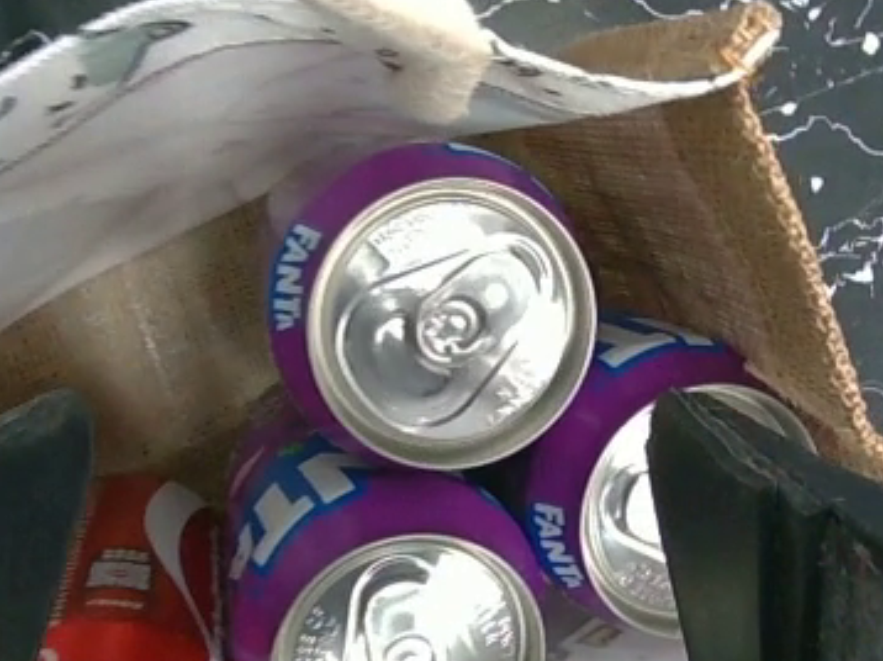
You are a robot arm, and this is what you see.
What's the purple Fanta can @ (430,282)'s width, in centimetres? 6.0 centimetres
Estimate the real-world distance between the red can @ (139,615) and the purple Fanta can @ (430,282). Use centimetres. 9.0 centimetres or so.
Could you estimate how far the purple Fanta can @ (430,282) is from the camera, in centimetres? 17.4 centimetres from the camera.
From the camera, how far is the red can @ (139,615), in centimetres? Estimated at 19.3 centimetres.
